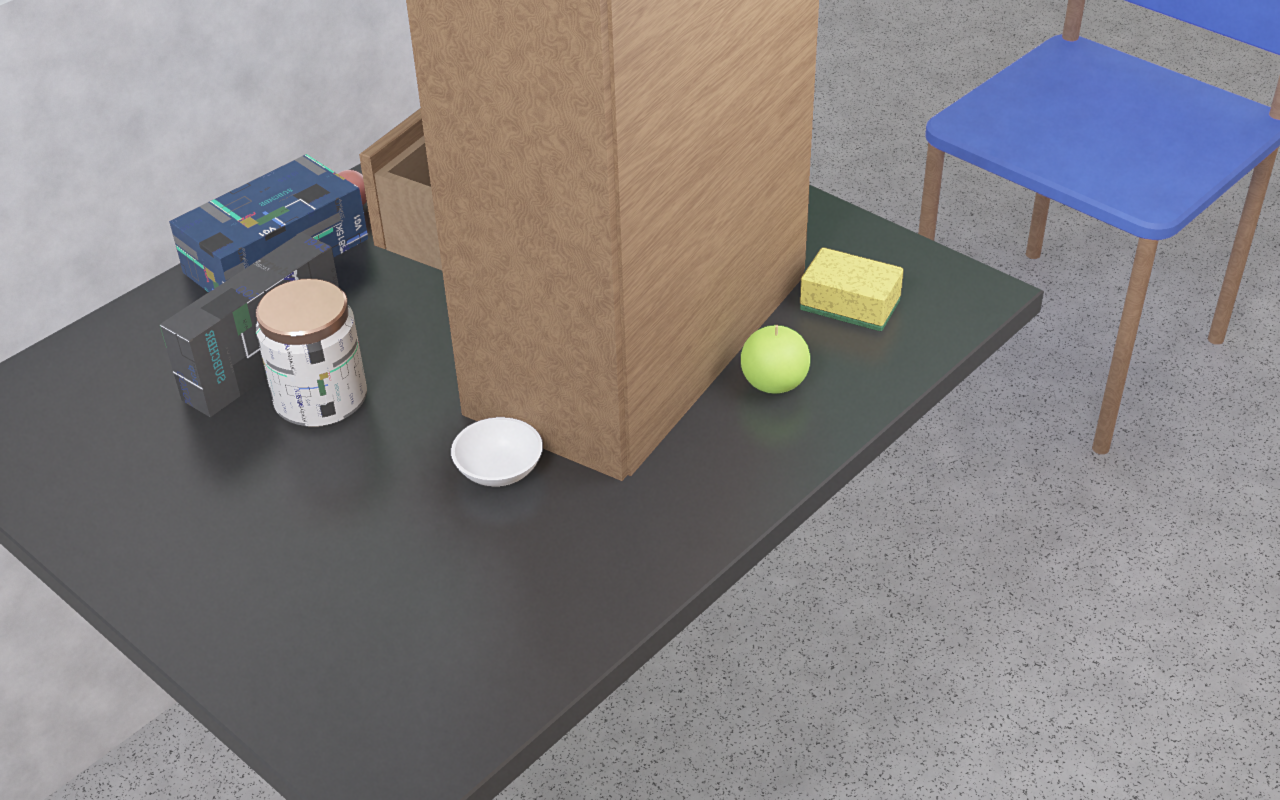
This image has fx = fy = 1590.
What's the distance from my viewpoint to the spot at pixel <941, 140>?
2.50 m.

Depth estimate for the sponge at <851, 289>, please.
1.51 m.

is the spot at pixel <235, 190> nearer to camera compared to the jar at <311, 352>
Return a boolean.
False

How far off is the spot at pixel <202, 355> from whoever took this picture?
1.42 m.

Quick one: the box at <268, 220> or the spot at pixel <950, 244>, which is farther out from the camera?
The spot at pixel <950, 244>.

